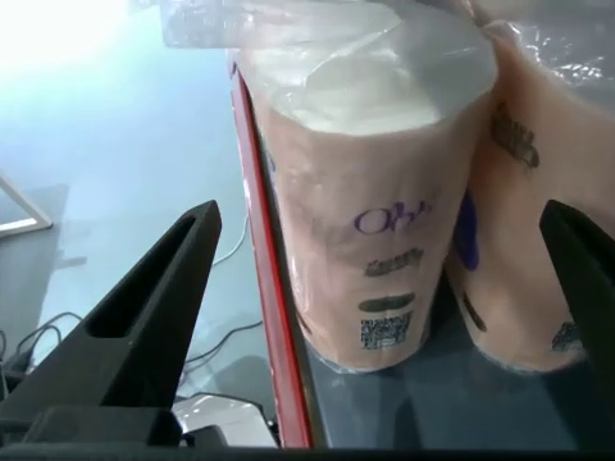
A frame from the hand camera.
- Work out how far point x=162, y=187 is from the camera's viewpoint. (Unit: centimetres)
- about 169.3 centimetres
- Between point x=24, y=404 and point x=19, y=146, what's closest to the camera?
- point x=24, y=404
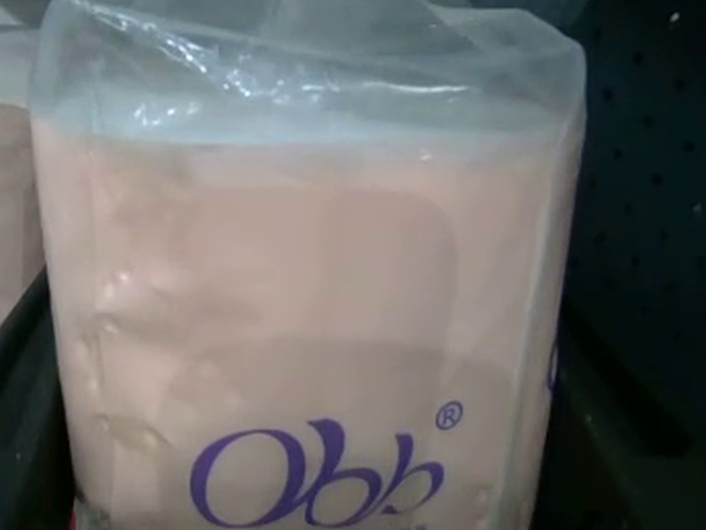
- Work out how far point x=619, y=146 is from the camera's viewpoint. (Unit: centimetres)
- about 40.8 centimetres
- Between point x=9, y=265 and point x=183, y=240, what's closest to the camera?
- point x=183, y=240
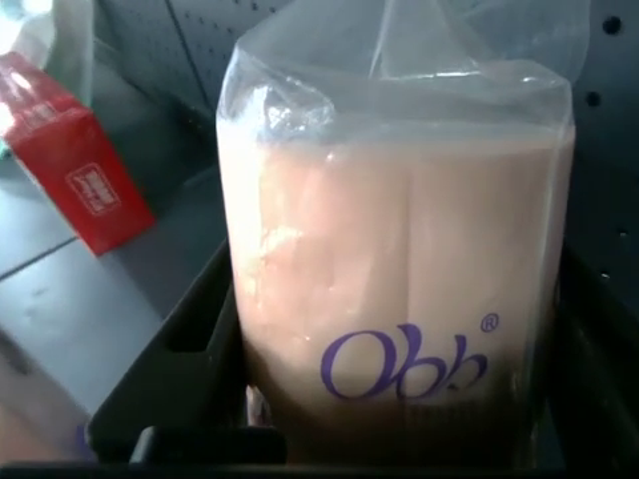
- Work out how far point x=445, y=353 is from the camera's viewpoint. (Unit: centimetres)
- about 7.8 centimetres
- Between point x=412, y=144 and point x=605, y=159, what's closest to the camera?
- point x=412, y=144
